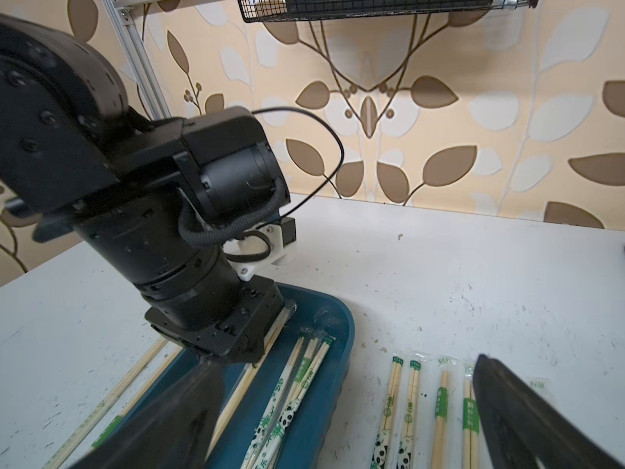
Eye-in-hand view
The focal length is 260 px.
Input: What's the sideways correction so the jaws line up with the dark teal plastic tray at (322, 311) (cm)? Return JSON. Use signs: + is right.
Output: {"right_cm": -2.7}
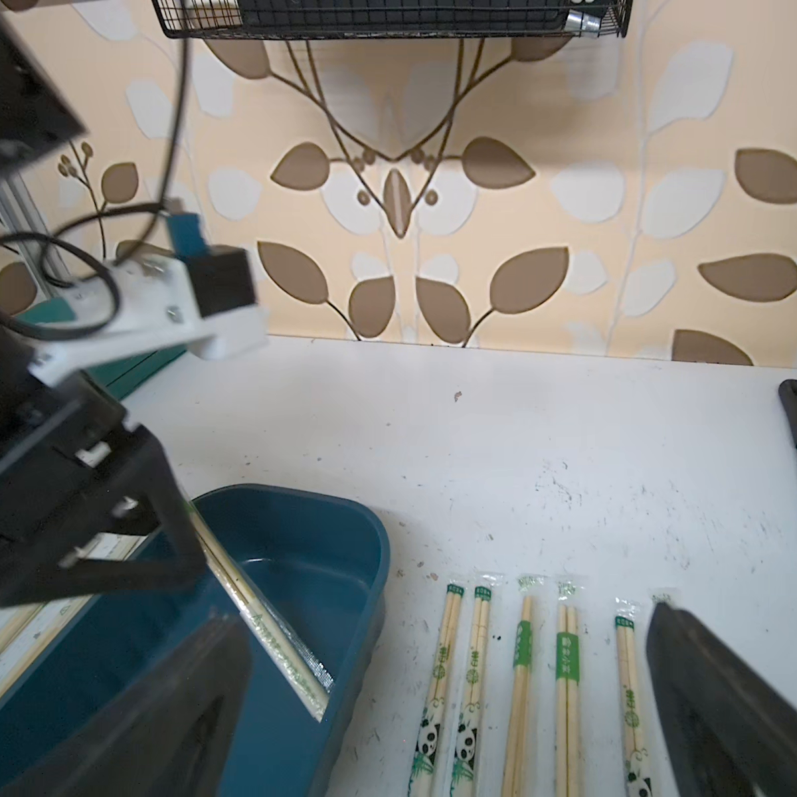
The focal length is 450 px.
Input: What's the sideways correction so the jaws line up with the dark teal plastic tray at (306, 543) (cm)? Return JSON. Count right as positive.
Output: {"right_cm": -10.3}
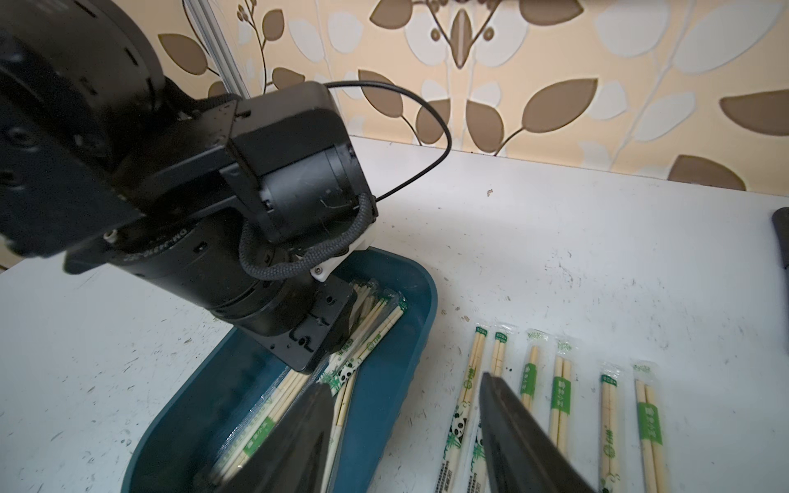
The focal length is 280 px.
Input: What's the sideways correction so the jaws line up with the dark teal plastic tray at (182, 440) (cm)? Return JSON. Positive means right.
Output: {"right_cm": -17.9}
